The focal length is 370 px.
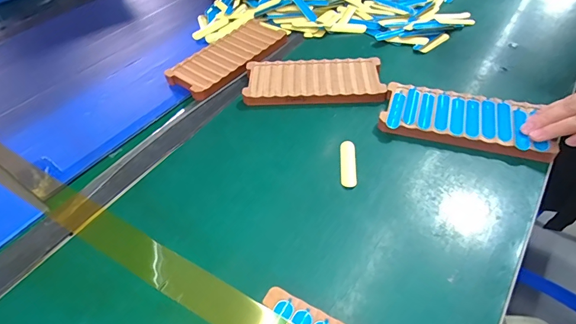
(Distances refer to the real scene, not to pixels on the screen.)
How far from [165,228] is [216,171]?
0.260 feet

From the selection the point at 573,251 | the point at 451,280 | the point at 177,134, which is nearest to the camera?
the point at 451,280

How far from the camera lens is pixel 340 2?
2.016ft

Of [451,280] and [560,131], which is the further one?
[560,131]

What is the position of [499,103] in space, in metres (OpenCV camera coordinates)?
(0.240, -0.067, 0.417)

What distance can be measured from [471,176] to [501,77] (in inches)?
7.40

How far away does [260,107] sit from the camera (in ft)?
1.49

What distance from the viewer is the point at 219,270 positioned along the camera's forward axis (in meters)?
0.32

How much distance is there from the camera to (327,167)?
1.277ft

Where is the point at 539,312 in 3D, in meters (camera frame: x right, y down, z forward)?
(0.632, 0.377, 0.932)

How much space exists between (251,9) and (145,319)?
0.49m

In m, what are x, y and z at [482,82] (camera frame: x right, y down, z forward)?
(0.251, -0.103, 0.472)

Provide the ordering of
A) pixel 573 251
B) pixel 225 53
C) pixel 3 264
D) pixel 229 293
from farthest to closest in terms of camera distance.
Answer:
pixel 573 251
pixel 225 53
pixel 3 264
pixel 229 293

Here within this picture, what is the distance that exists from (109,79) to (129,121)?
0.466 feet

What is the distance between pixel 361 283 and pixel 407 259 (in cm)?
4.6

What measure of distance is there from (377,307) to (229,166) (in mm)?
200

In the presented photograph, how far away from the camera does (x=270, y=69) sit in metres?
0.49

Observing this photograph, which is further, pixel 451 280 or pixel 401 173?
pixel 401 173

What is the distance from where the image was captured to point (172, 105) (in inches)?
18.80

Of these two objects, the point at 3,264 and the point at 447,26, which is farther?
the point at 447,26

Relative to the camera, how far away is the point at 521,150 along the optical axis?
0.37 metres

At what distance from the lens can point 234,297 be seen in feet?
0.90

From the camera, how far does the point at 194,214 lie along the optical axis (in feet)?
1.16
